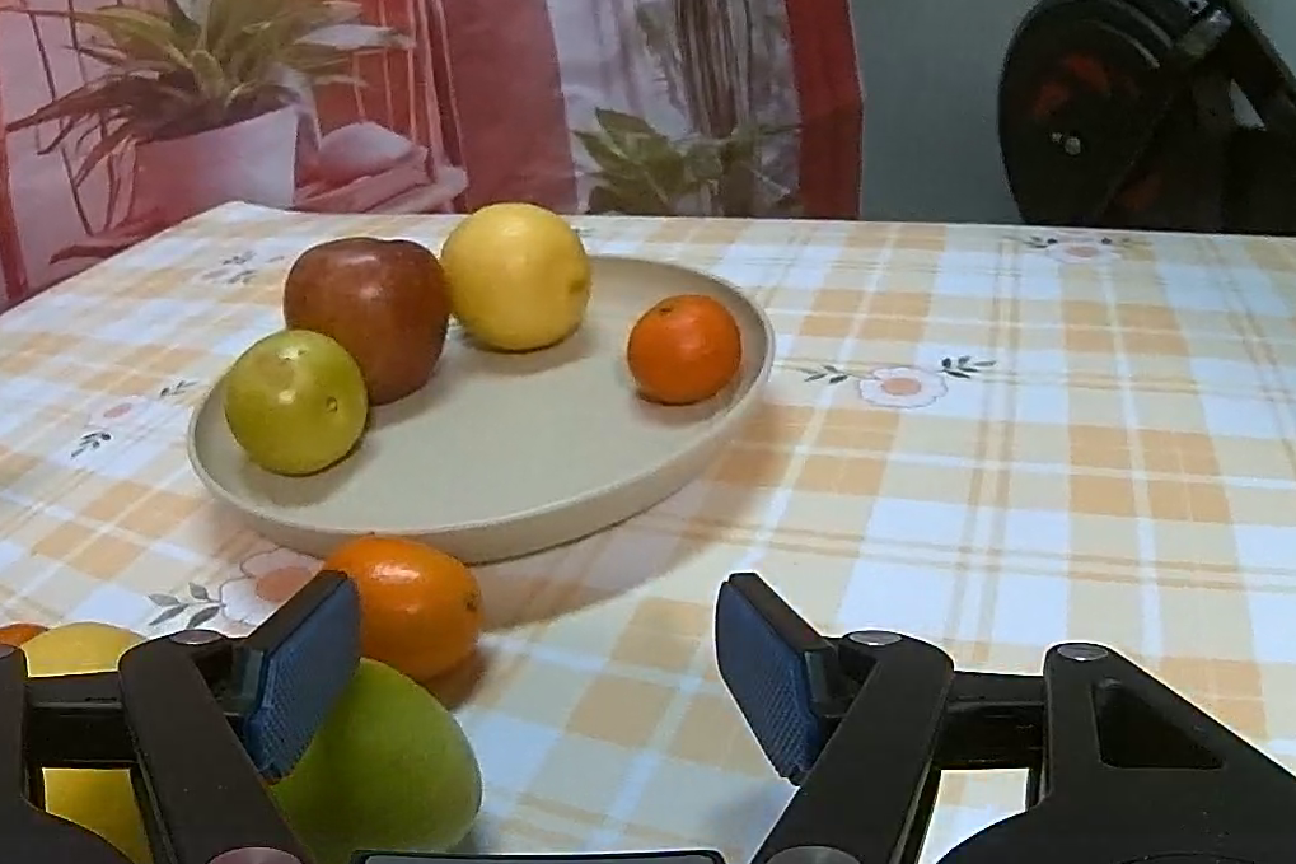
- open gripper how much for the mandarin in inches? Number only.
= 1.6
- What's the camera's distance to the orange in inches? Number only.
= 8.2
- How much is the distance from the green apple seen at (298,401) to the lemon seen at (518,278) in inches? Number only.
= 3.9
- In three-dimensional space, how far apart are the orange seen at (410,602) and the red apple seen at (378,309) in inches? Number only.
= 5.5
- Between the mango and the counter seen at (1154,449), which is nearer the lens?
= mango
